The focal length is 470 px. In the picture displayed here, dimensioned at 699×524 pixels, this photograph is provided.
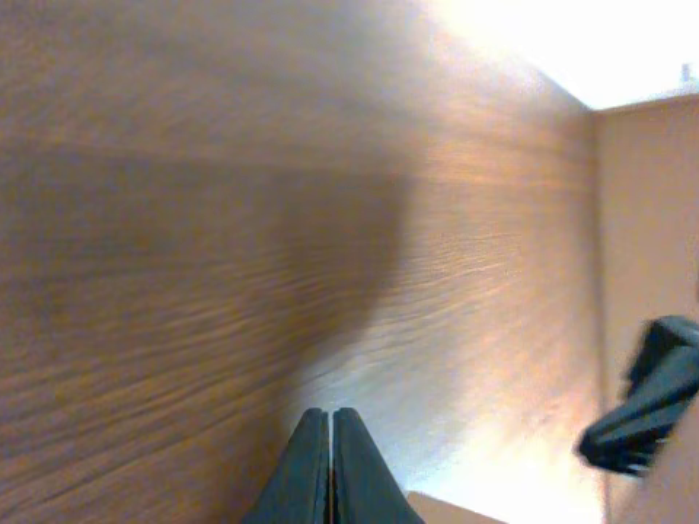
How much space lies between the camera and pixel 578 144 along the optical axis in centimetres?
70.3

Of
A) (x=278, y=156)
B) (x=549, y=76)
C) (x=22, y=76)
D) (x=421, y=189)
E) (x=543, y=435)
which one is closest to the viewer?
(x=22, y=76)

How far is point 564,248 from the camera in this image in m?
0.62

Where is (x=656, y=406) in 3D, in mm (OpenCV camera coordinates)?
(137, 65, 213)

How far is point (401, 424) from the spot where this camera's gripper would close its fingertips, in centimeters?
20.4

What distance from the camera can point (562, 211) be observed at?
2.037ft

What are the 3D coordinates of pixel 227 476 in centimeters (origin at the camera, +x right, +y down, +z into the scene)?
(-4.7, 8.4, 18.2)

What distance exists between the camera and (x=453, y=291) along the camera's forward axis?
1.144 ft

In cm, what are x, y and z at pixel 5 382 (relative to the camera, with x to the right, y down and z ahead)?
(-9.3, 3.2, 12.3)

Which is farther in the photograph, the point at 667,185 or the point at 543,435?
the point at 667,185

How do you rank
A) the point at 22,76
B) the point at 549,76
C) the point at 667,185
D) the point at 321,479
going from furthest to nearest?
the point at 667,185, the point at 549,76, the point at 22,76, the point at 321,479

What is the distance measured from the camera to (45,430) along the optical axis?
0.431ft

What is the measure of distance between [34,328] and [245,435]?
3.63 inches

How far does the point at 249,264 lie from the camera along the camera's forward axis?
0.638 feet

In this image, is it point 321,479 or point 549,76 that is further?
point 549,76

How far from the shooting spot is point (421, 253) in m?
0.31

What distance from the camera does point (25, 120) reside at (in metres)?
0.13

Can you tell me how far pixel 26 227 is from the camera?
12.9cm

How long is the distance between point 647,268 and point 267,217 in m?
0.81

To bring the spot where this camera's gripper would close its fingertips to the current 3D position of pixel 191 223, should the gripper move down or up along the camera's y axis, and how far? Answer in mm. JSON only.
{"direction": "up", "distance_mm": 48}

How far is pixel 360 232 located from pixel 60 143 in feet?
0.50

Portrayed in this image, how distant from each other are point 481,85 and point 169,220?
0.33m

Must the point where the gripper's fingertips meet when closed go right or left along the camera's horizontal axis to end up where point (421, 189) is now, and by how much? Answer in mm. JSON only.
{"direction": "right", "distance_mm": 51}

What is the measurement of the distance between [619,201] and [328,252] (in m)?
0.75

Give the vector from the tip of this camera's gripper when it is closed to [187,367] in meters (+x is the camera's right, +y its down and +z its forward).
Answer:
(-0.055, 0.004, 0.074)

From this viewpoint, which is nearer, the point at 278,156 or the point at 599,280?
the point at 278,156

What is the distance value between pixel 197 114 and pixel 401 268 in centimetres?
15.7
